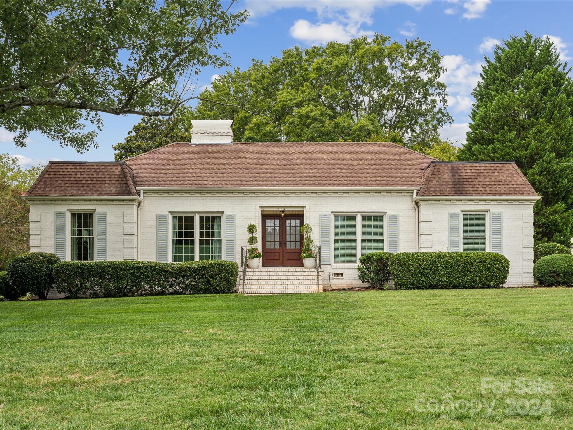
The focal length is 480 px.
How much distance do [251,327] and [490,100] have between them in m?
23.2

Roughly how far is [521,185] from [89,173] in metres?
15.8

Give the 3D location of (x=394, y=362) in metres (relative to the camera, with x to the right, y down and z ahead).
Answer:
(1.28, 1.74, 5.65)

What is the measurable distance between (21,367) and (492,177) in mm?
16454

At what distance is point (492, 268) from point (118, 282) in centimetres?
1224

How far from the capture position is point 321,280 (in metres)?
17.0

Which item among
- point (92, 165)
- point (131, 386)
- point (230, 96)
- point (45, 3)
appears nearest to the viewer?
point (131, 386)

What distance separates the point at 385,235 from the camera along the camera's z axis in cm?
1798

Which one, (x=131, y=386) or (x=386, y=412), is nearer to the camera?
(x=386, y=412)

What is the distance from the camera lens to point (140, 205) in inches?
701

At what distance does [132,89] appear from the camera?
42.3 feet

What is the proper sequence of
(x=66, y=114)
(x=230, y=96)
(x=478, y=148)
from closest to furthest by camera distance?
(x=66, y=114) → (x=478, y=148) → (x=230, y=96)

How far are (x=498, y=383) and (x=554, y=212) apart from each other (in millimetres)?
21397

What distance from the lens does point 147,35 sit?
12.5 m

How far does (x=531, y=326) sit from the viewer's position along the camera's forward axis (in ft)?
25.5

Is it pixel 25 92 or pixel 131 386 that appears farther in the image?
pixel 25 92

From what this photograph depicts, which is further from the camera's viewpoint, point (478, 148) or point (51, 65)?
point (478, 148)

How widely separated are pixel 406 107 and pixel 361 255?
70.1 feet

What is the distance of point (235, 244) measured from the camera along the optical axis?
18.0m

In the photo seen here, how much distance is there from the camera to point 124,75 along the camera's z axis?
43.5 feet

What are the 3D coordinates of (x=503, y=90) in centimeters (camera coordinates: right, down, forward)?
(1169, -670, 2577)

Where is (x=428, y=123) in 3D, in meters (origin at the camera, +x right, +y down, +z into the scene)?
(10.58, -6.86, 35.72)

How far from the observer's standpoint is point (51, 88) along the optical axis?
1328cm
